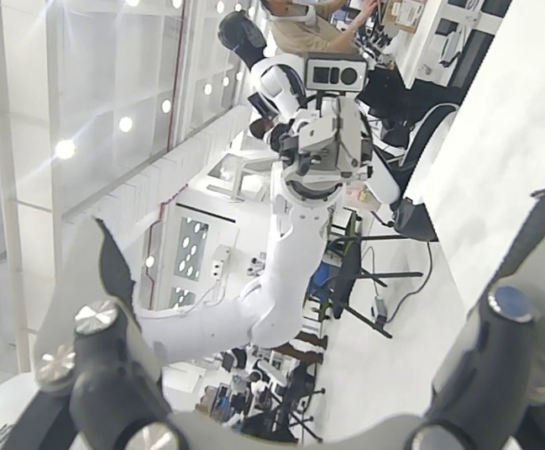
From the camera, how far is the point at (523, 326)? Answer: ~7 cm
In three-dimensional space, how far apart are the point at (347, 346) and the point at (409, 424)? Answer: ~399 cm
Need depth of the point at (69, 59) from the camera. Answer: ~409 cm
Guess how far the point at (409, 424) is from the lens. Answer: ~6 cm
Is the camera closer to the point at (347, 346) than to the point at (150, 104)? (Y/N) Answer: Y
